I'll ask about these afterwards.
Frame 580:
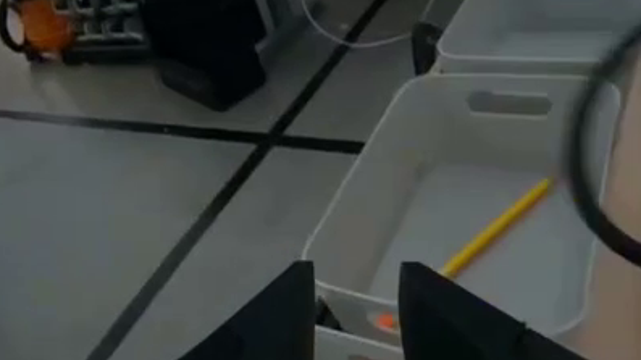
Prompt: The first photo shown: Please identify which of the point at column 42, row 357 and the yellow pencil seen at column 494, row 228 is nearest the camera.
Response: The yellow pencil seen at column 494, row 228.

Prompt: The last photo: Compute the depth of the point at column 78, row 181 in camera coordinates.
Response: Approximately 2.14 meters.

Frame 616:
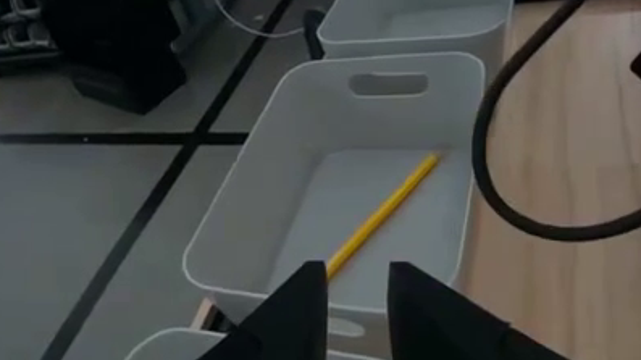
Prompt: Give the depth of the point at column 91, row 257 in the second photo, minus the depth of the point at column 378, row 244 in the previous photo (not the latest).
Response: 1.29 meters.

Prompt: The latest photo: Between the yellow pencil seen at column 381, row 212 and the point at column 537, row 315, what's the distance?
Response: Approximately 0.12 meters.

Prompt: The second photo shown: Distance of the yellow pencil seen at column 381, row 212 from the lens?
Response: Approximately 0.35 meters.

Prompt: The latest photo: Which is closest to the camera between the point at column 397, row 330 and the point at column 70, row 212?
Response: The point at column 397, row 330.

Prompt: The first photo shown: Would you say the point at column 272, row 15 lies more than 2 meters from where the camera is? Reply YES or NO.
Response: YES.

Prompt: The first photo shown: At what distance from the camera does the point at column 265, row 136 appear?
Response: Approximately 2.03 meters.

